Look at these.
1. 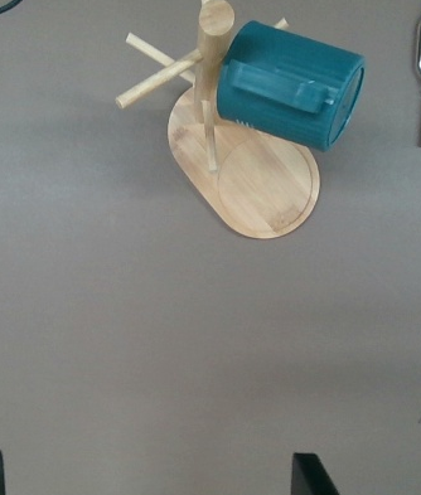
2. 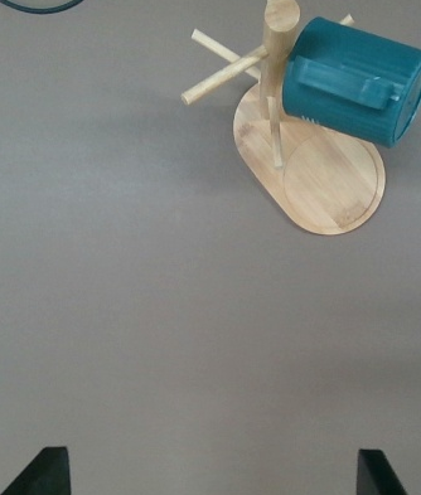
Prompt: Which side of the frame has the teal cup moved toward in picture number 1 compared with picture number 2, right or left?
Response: left

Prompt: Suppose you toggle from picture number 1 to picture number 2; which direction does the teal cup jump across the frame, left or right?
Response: right

